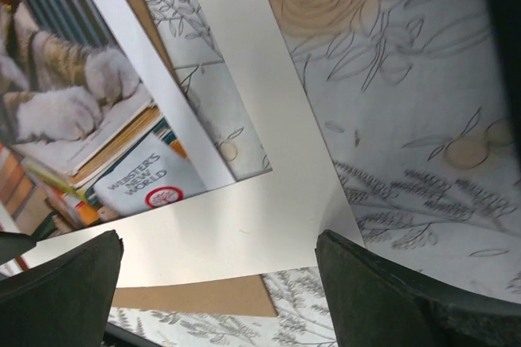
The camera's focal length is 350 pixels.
Tell me the gap between the fingertips and the cat @ (44, 83). Answer in a sentence.
I'd put it at 0.142 m.

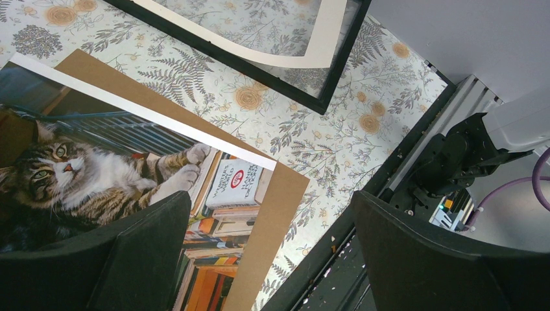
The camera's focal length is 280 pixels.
Tell me the gap between the fingertips and the cat @ (69, 179). Answer in a sentence.
I'd put it at 0.326 m.

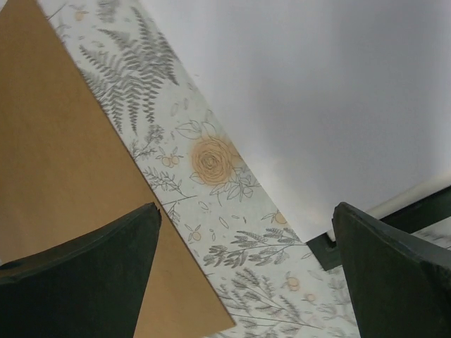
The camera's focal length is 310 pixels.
Tell me the gap between the fingertips and the plain brown board @ (44, 175). Answer in a sentence.
I'd put it at 0.311 m.

